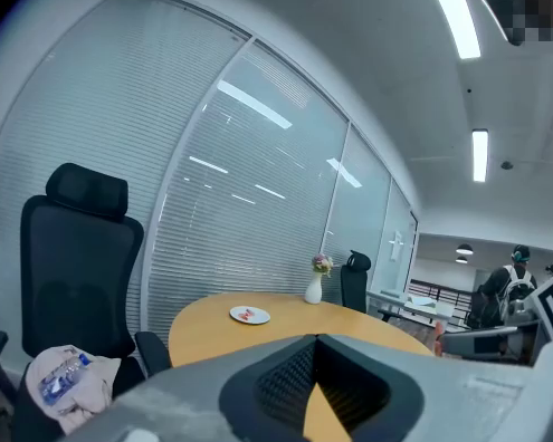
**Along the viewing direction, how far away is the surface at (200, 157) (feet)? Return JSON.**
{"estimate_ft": 2.8}

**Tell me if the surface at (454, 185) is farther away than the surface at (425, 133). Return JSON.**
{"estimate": true}

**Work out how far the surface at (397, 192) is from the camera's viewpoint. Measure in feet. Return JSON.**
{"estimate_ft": 7.0}

